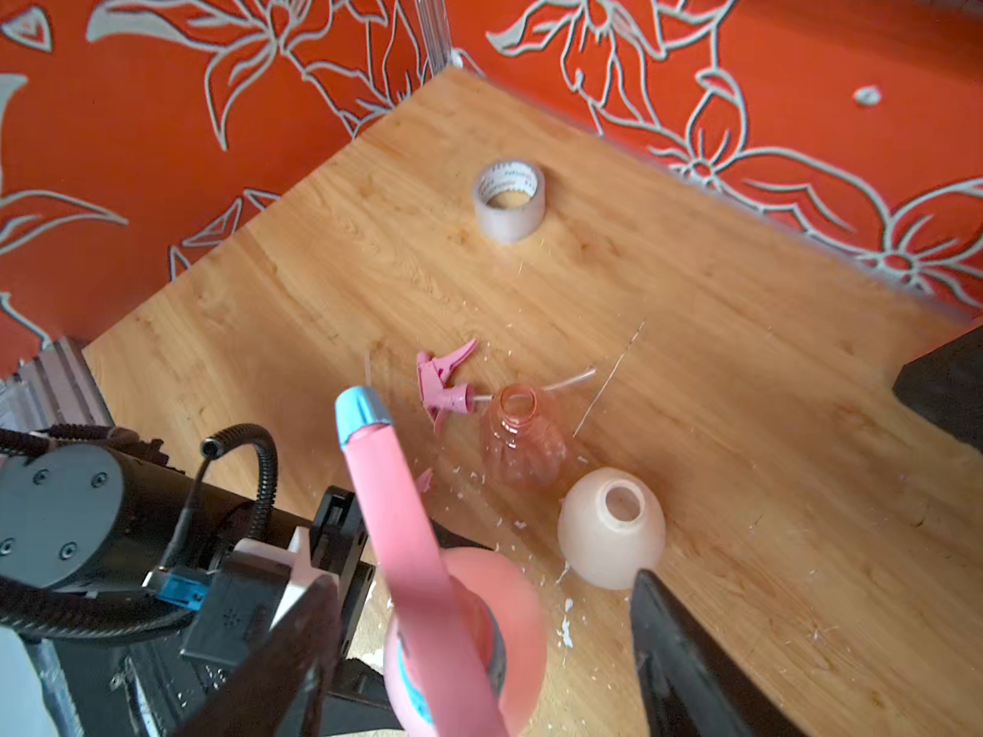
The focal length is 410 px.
Looking down the gripper's axis, how far ahead of the tips is the all-pink nozzle at [442, 386]? No need to be exact. Spell it out.
thirty-three centimetres

What lateral offset separates the cream bottle at [611, 527] from the gripper's fingertips? No need to be exact. Spell it out.
eight centimetres to the right

From the fingertips, how far forward (along the gripper axis) is the cream bottle at [611, 527]? No need to be exact. Spell it out.
twelve centimetres

how far to strafe and how far to raise or lower to aim at the pink-and-blue nozzle at [401, 522]
No need to be exact. Spell it out.
two centimetres to the left / one centimetre up

How far into the scene is the pink-and-blue nozzle at [401, 522], counting from the camera? No need to be exact. Spell it out.
ten centimetres

Horizontally speaking, is the all-pink nozzle at [442, 386] right of the tool tip? True or false?
false

